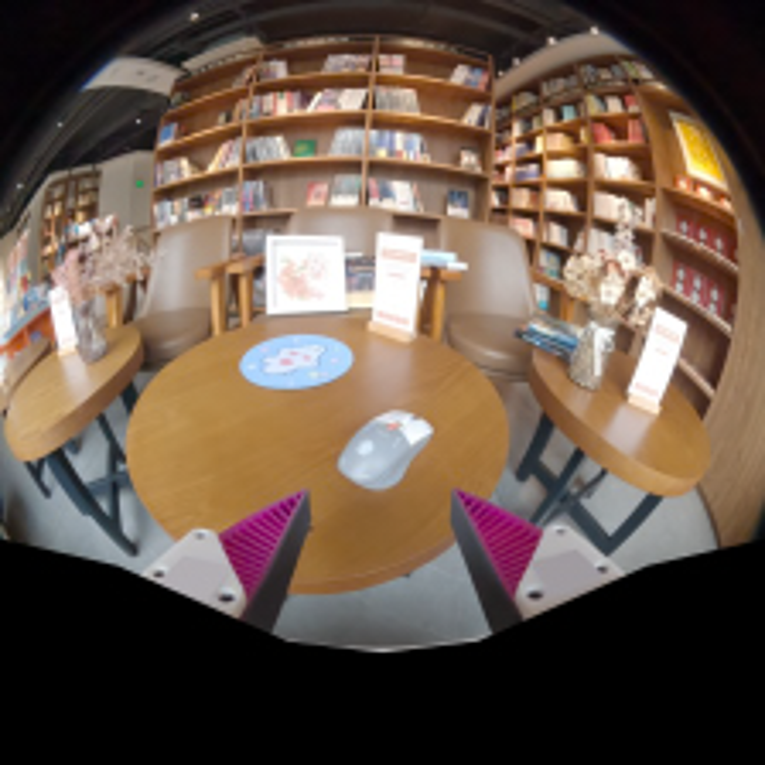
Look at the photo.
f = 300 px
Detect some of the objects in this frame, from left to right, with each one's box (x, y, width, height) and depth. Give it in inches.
brown leather chair: [133, 215, 99, 154], 42.4 in
blue round mouse pad: [239, 335, 113, 54], 20.1 in
white framed picture: [266, 236, 82, 78], 38.9 in
brown leather chair: [287, 208, 106, 48], 43.8 in
book: [290, 140, 28, 17], 62.6 in
book: [304, 181, 24, 27], 72.5 in
gray computer mouse: [338, 410, 96, 82], 11.9 in
white sign stand: [369, 232, 54, 110], 22.0 in
brown leather chair: [441, 219, 92, 163], 45.3 in
book: [447, 188, 21, 31], 72.4 in
glass vase: [567, 311, 51, 78], 18.5 in

